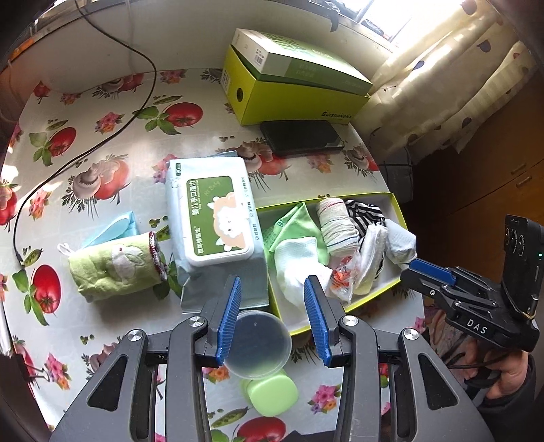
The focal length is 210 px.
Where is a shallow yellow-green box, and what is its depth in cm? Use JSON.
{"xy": [255, 102], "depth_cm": 28.3}
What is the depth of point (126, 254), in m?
0.171
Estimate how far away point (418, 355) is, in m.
0.053
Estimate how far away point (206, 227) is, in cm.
18.6
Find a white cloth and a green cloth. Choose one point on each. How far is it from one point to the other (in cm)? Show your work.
White cloth: at (295, 257), depth ≈ 23.1 cm
Green cloth: at (123, 266), depth ≈ 16.9 cm
Offset across the image ≈ 17.5 cm
Depth offset = 23.1 - 16.9 = 6.2 cm
Distance = √(offset across the image² + depth offset²) = √(17.5² + 6.2²) = 18.6 cm
